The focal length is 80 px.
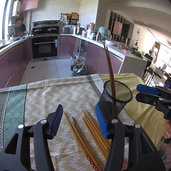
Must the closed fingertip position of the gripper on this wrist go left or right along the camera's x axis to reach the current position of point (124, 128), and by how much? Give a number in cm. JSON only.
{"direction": "right", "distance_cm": 4.9}

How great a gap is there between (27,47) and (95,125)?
7.593ft

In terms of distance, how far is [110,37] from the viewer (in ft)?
4.935

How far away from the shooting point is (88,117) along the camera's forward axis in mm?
230

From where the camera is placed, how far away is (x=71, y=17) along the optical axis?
1.951m

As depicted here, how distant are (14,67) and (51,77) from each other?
2.624 feet

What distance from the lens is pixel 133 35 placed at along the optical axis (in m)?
3.355

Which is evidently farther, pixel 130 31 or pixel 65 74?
pixel 130 31

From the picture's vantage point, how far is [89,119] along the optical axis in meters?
0.225

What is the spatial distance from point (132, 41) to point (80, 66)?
416.0 centimetres

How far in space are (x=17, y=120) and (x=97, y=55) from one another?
113.4 centimetres

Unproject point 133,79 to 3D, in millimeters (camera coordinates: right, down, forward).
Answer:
(323, -41, 478)

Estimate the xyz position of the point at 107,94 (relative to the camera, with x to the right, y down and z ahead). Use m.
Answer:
(0.052, 0.021, 0.185)

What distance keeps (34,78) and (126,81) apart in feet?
5.302

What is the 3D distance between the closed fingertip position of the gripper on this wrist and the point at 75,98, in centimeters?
15.1

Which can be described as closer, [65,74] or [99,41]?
[99,41]

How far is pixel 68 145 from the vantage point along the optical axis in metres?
0.154

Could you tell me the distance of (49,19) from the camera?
1.745m

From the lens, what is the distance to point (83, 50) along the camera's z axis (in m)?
1.611

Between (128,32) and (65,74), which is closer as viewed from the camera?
(65,74)

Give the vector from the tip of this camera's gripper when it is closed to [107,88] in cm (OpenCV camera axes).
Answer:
(7.3, -2.7, 9.0)

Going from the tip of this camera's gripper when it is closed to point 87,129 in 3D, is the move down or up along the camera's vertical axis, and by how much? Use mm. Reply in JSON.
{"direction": "down", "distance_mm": 87}

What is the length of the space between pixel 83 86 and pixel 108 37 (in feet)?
5.189

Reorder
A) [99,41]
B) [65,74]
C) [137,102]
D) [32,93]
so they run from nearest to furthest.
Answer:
[32,93] → [137,102] → [99,41] → [65,74]

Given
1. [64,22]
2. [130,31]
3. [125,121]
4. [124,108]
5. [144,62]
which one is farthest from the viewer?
[130,31]

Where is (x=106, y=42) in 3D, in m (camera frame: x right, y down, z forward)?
(0.312, -0.623, 1.027)

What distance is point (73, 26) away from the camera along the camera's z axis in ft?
7.237
